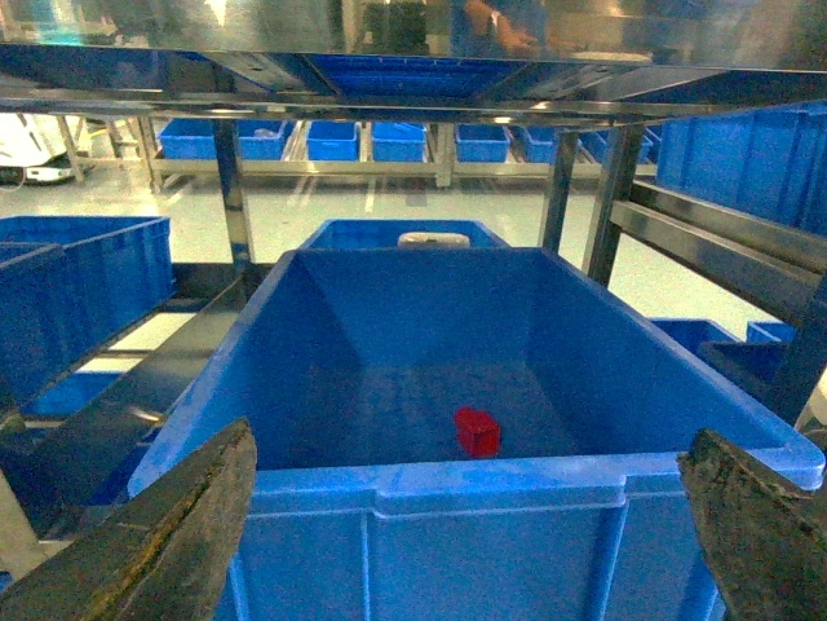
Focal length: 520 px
Q: Where's the red block at (477, 434) relative to the claw, left or right?
A: right
Q: Give me the depth of the red block at (477, 434). Answer in cm.
A: 53.4 centimeters
